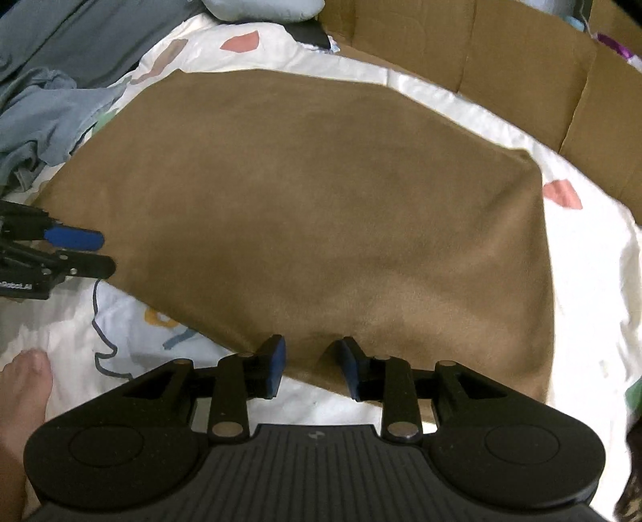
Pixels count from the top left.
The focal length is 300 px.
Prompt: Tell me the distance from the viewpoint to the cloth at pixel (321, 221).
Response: 23.0cm

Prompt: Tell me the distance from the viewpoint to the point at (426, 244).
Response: 21.6cm

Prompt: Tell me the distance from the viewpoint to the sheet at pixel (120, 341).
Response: 17.5cm

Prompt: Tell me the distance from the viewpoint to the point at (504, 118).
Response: 37.0cm

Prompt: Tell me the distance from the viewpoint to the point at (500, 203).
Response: 22.7cm

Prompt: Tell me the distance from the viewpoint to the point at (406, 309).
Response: 18.9cm

